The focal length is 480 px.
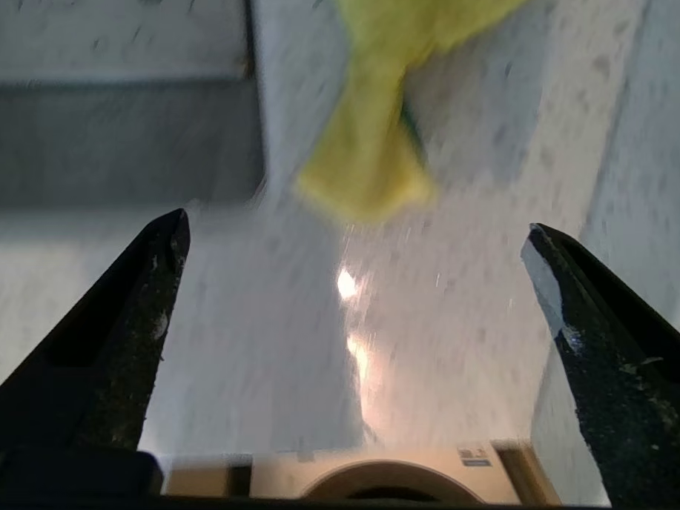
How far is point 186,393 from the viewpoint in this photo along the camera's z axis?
0.166m

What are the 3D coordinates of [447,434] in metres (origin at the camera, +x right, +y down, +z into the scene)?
(0.042, 0.070, 0.190)

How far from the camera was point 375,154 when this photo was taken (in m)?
0.117

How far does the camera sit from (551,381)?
0.180m

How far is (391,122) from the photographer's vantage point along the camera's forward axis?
117 mm

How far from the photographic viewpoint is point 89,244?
6.12 inches

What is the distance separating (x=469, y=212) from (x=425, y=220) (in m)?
0.014

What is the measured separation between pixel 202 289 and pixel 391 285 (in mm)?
61

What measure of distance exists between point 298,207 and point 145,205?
0.169ft

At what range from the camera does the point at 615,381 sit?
8.3 centimetres

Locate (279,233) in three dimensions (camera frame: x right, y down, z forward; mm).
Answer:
(-19, -7, 145)

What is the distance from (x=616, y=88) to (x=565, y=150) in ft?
0.067

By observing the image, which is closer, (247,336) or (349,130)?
(349,130)

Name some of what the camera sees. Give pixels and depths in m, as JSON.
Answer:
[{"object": "sponge", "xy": [380, 118], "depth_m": 0.114}]

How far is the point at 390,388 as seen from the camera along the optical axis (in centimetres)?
17.5

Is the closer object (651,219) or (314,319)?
(651,219)

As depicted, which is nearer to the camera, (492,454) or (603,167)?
(603,167)

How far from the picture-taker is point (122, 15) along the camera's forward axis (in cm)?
13.5
